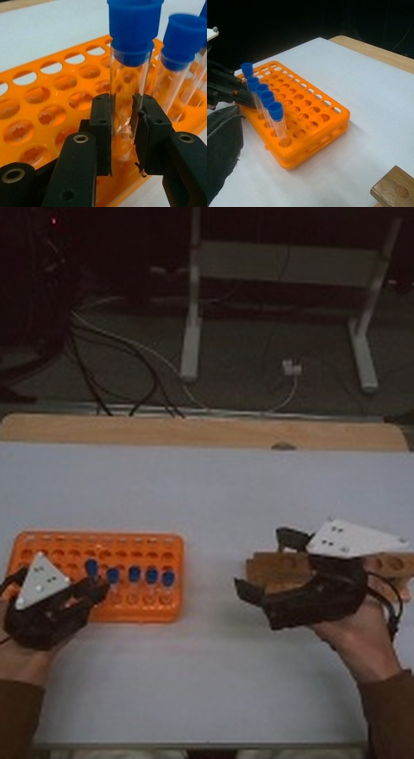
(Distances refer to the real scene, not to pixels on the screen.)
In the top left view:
The distance from the spot at (150, 125) to the spot at (121, 28) is 3.9 centimetres.
Of the two, the spot at (78, 13) and the spot at (121, 28), the one nearest the camera is the spot at (121, 28).
Measured from the camera, the spot at (44, 151) is 10.8 centimetres away.
The camera's distance to the spot at (102, 145) comes out to 7.8 centimetres.
From the spot at (44, 151) to the spot at (102, 145) it is 4.6 centimetres.
In the depth comparison of the spot at (35, 152) and the spot at (150, 125), the closer one is the spot at (150, 125).
The depth of the spot at (51, 24) is 30.0 centimetres.
